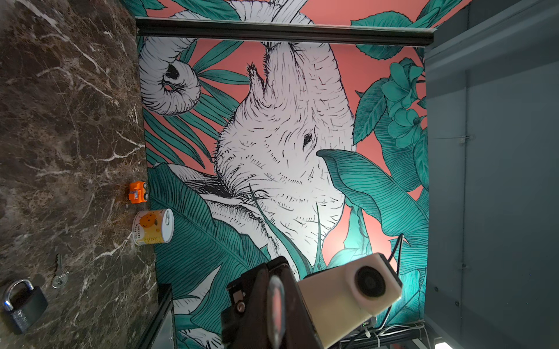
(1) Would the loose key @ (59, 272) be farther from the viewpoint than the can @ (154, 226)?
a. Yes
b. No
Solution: b
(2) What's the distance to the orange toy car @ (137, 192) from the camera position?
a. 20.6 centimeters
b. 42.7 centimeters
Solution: b
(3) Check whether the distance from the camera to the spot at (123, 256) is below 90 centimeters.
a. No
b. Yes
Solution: b
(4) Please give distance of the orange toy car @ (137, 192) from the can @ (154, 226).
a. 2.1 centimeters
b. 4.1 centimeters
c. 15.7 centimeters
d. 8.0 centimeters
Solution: d
